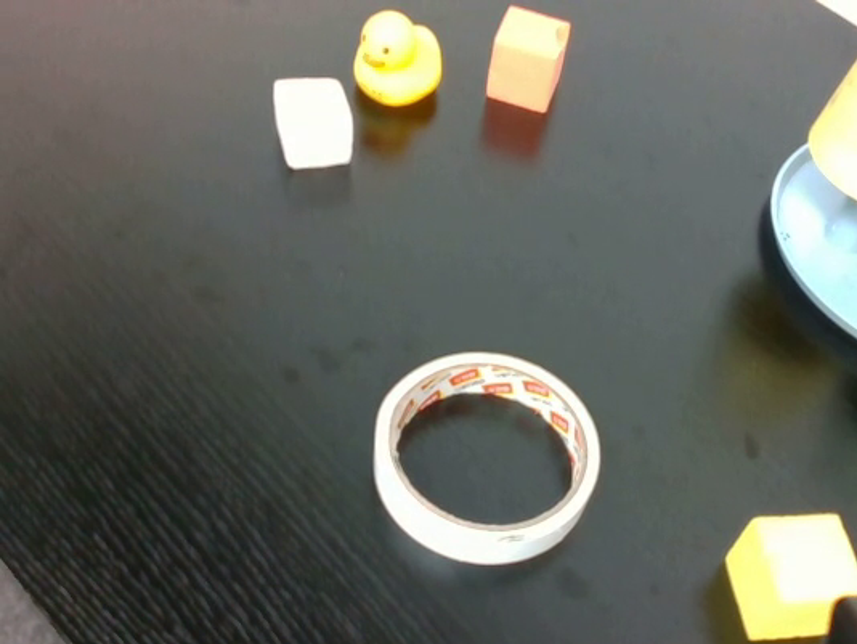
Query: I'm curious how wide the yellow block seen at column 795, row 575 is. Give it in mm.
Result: 47 millimeters.
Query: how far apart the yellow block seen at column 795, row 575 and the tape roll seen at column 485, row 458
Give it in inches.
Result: 4.9 inches.
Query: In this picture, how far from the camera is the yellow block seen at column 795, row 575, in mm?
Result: 343 millimeters.
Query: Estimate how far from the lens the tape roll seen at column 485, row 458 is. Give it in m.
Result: 0.387 meters.
